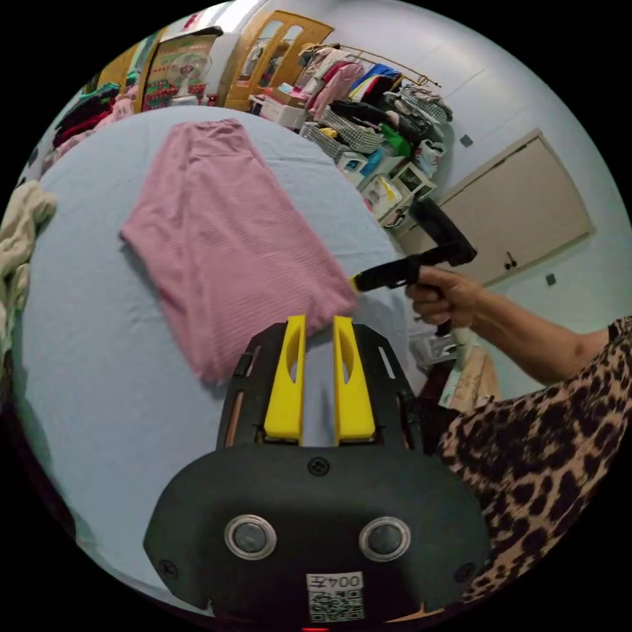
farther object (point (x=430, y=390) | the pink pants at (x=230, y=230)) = point (x=430, y=390)
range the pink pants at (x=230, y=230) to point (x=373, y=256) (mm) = 315
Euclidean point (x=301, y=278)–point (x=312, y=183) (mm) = 302
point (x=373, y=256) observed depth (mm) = 417
